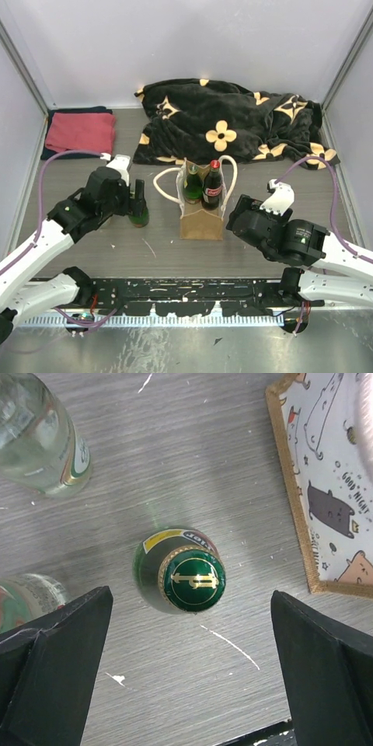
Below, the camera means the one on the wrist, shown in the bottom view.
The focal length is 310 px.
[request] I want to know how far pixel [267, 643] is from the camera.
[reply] approximately 317 millimetres
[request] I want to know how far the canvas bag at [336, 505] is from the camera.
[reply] approximately 245 millimetres
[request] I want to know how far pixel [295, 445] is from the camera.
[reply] approximately 284 millimetres
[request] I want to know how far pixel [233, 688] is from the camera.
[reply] approximately 314 millimetres
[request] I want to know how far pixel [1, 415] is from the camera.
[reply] approximately 156 millimetres
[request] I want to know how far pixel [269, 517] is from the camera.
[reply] approximately 315 millimetres
